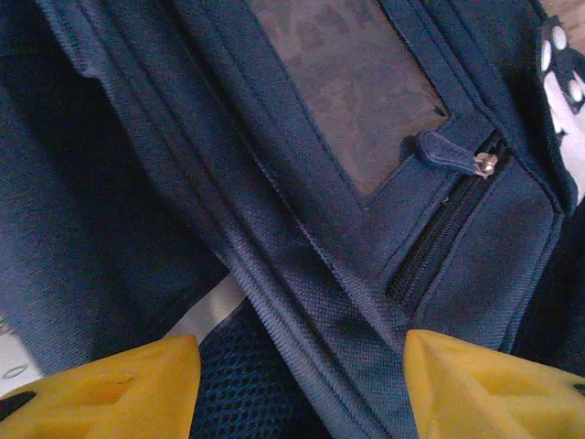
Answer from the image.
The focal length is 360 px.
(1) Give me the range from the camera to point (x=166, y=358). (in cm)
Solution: 7.7 cm
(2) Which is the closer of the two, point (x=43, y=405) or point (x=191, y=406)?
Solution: Point (x=43, y=405)
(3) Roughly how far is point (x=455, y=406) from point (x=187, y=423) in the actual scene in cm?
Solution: 6.1 cm
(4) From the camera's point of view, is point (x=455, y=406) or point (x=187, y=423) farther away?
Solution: Point (x=187, y=423)
